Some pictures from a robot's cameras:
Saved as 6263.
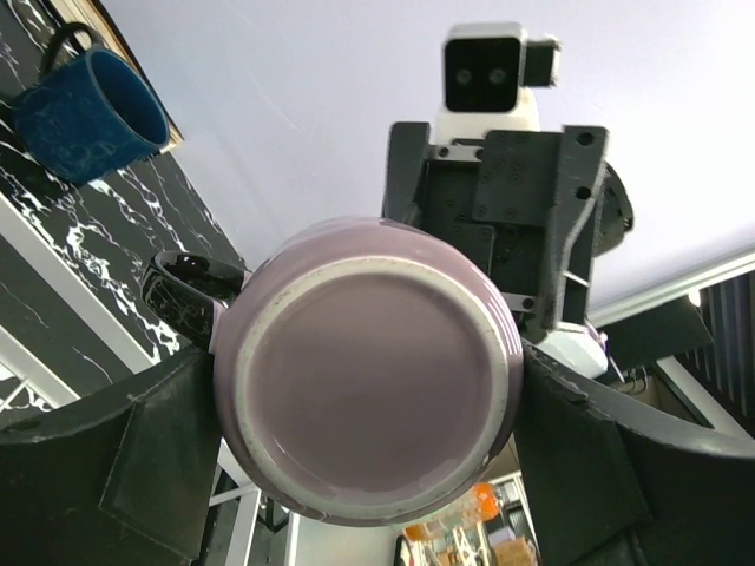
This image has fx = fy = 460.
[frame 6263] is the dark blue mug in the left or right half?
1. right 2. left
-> 2
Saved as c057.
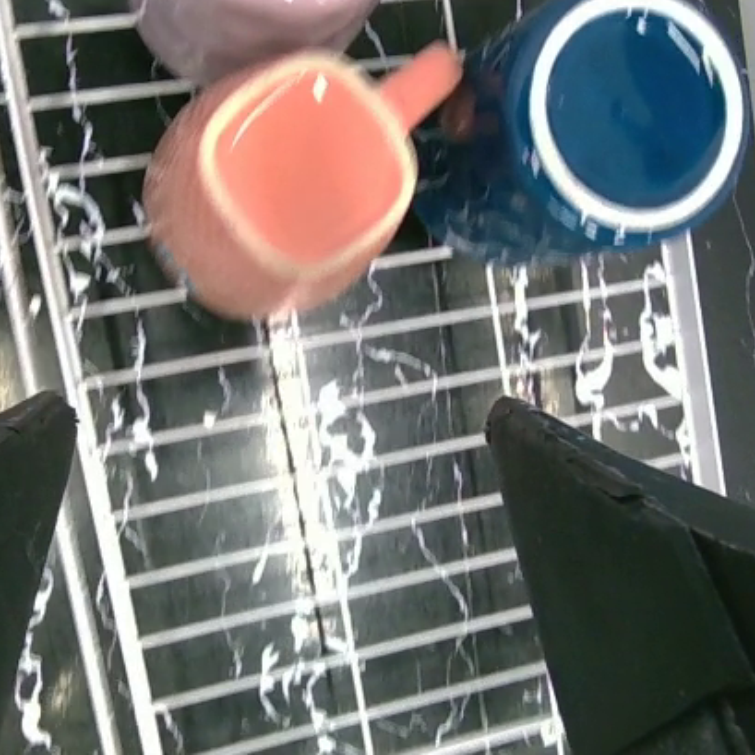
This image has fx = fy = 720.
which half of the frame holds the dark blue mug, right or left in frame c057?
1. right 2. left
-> 1
